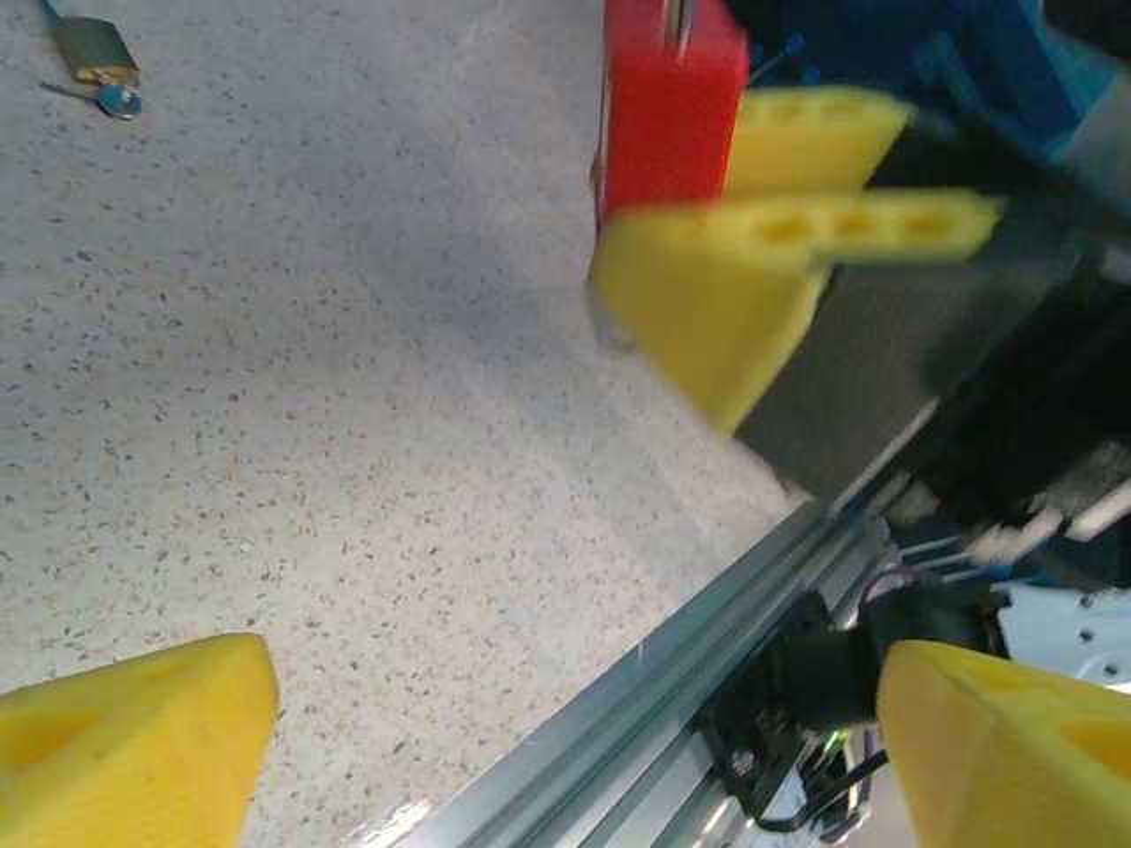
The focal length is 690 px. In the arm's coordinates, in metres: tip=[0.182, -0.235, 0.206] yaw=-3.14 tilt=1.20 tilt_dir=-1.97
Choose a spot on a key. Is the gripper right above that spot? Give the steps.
Key: pixel (119, 101)
Where the gripper would land: (128, 764)
Error right in the image ≈ -0.086 m
Error up in the image ≈ 0.242 m
Image right, in the arm's axes = (cos(yaw), sin(yaw)) = (cos(-3.14), sin(-3.14)) = (-1.000, -0.002)
Image up, in the arm's axes = (-sin(yaw), cos(yaw)) = (0.002, -1.000)
Move = error right × image right + error up × image up = -0.086 × (-1.000, -0.002) + 0.242 × (0.002, -1.000) = (0.086, -0.242) m
New position = tip + move = (0.182, -0.235) + (0.086, -0.242) = (0.268, -0.477) m
Length of the move = √(0.086² + (-0.242)²) = 0.257 m
Lined up (within 0.02 m)? 0.257 ≥ 0.02, so no
